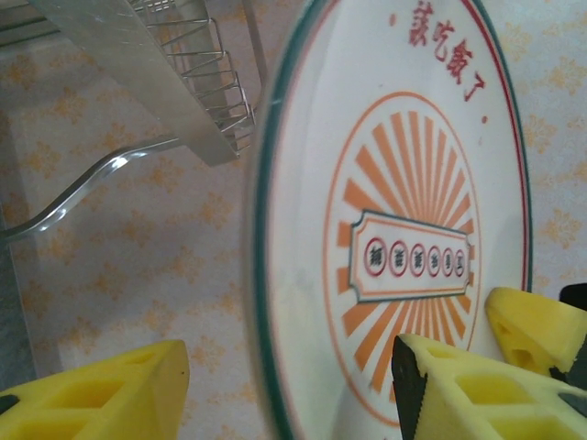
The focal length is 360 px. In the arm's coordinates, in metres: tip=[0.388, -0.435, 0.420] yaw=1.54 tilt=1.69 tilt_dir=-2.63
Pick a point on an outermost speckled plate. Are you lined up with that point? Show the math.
Outermost speckled plate: at (388, 215)
Where the gripper would land if it went straight down: (293, 354)
Offset right in the picture: about -0.030 m, ignoring height (the point only appears right of the landing spot because of the viewpoint)
Offset up in the picture: about 0.016 m
Picture right, in the arm's axes = (cos(yaw), sin(yaw)) = (cos(1.54), sin(1.54)) = (0.031, 1.000)
Picture up, in the arm's axes = (-sin(yaw), cos(yaw)) = (-1.000, 0.031)
Move = offset right * picture right + offset up * picture up = -0.030 * (0.031, 1.000) + 0.016 * (-1.000, 0.031) = (-0.017, -0.030) m
New position = tip + move = (0.388, -0.435) + (-0.017, -0.030) = (0.371, -0.465) m
Distance to move = sqrt((-0.017)^2 + (-0.030)^2) = 0.034 m
Lined up (within 0.02 m)? 0.034 >= 0.02, so no
